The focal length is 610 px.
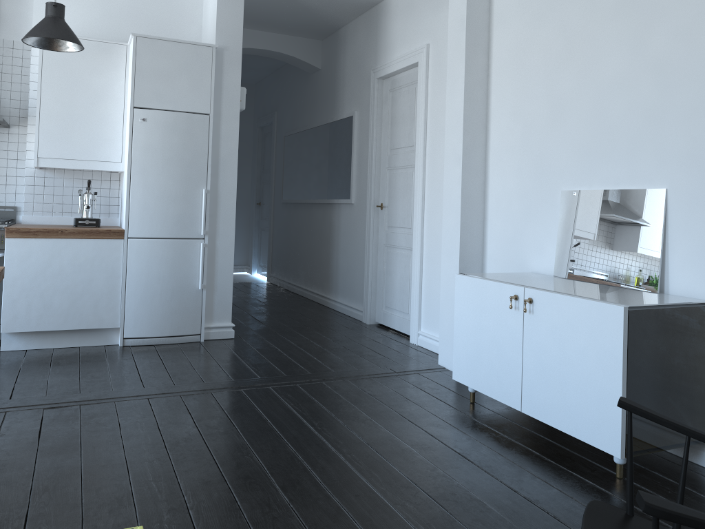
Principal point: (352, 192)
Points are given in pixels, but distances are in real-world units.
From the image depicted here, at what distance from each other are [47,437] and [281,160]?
598cm

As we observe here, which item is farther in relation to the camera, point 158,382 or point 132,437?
point 158,382

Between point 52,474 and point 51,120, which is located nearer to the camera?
point 52,474

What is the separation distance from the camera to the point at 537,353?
290cm

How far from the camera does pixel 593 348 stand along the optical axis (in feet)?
8.50

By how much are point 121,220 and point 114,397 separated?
6.26 feet

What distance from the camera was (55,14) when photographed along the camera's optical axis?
4.09 metres

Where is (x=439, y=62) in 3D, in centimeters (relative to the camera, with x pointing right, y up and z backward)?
(70, 104, -485)

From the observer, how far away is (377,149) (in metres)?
5.83

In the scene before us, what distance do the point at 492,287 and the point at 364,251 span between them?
280 centimetres

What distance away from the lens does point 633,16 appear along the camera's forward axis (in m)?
3.16

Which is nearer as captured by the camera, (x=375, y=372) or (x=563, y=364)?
(x=563, y=364)

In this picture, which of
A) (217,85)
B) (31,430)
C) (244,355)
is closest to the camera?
(31,430)

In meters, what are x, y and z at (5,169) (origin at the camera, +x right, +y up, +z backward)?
(-2.86, 0.18, -4.99)

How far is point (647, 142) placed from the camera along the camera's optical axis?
120 inches

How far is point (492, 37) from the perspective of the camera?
4.24 m

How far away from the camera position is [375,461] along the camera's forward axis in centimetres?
263

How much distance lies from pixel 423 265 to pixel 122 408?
2.56 metres

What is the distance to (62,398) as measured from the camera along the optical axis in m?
3.30

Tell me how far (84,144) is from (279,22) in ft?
8.90

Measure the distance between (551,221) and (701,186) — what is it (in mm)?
975

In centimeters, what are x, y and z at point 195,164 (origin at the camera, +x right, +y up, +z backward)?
(-124, 21, -479)

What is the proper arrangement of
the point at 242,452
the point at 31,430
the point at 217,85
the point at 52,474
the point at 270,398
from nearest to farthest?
the point at 52,474 → the point at 242,452 → the point at 31,430 → the point at 270,398 → the point at 217,85
